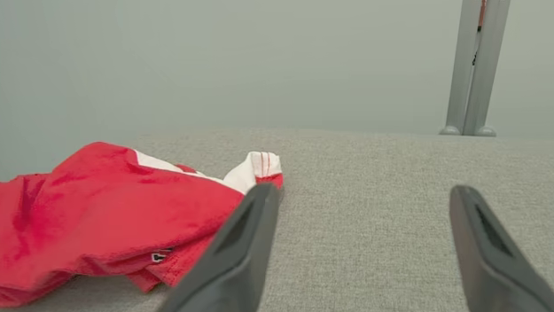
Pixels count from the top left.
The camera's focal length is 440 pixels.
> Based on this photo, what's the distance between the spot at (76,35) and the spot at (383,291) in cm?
~73.0 cm.
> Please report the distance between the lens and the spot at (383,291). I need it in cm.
~25.3 cm.
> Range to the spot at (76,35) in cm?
~79.5 cm.
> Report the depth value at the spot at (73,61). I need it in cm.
~82.0 cm.
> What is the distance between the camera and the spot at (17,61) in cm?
~83.4 cm.
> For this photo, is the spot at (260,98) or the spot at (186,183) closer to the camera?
The spot at (186,183).
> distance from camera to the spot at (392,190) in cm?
~34.8 cm.
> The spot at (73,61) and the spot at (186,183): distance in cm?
~61.3 cm.
